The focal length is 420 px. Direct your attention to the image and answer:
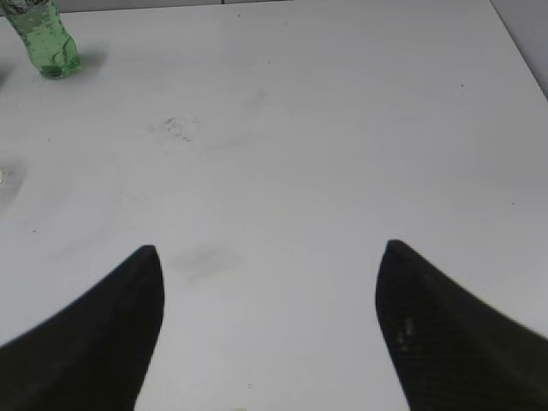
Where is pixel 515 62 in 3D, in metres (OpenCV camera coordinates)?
(0.292, -0.156, 0.517)

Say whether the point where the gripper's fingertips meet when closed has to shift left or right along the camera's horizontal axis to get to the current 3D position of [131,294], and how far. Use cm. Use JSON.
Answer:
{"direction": "left", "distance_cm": 3.1}

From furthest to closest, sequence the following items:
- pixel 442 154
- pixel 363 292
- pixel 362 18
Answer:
pixel 362 18 → pixel 442 154 → pixel 363 292

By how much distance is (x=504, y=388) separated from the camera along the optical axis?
0.212ft

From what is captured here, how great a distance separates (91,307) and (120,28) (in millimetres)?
637

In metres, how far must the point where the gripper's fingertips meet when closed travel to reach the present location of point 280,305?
0.237

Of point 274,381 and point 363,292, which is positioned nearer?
point 274,381

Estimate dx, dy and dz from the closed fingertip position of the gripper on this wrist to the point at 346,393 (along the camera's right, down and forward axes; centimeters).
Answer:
(5.2, 12.1, 18.4)

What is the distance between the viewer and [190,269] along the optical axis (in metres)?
0.374

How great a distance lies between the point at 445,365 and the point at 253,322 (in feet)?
0.892

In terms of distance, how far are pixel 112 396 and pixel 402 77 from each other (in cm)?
50.3

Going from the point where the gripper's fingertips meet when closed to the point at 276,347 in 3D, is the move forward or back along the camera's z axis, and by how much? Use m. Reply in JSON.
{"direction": "forward", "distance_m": 0.207}

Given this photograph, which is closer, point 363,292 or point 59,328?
point 59,328

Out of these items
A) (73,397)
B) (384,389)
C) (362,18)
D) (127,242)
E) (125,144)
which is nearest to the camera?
(73,397)

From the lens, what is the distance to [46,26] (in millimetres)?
518

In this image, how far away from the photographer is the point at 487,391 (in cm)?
6.9

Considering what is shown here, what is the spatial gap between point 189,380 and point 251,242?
0.124 m

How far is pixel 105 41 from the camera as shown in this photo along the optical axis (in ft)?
2.001

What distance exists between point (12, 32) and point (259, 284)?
0.577 metres

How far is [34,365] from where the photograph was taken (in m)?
0.065

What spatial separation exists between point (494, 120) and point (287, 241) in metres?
0.269

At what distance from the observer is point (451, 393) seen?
0.082 m

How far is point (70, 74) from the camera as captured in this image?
1.855ft

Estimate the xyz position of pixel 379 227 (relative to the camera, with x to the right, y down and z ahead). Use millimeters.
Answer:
(96, 34, 387)

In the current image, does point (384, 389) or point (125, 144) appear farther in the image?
point (125, 144)

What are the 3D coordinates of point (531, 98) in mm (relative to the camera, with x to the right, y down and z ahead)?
(288, -104, 478)

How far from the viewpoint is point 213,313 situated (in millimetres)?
348
